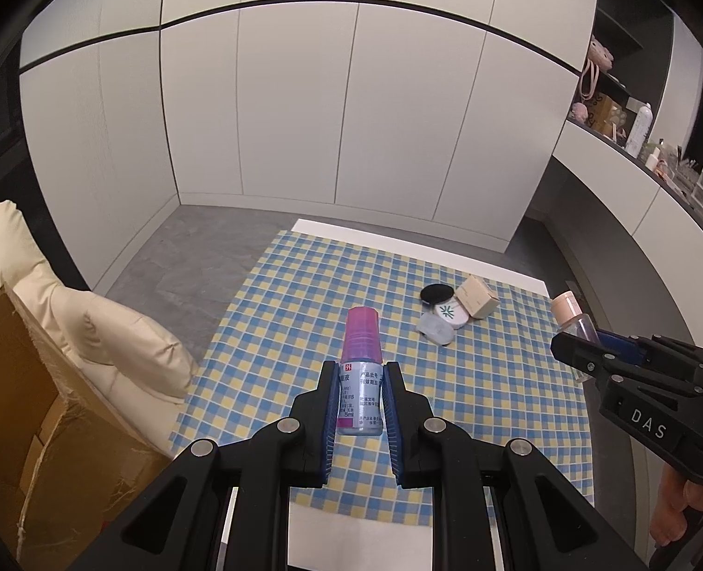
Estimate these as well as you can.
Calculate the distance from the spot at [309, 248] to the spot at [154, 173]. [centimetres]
118.0 centimetres
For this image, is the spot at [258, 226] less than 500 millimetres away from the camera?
no
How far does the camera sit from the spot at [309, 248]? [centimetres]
49.8 centimetres
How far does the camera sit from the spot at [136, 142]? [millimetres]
879 millimetres
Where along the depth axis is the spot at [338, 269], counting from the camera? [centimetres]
46.8 centimetres
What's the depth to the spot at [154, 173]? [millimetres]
1082 millimetres
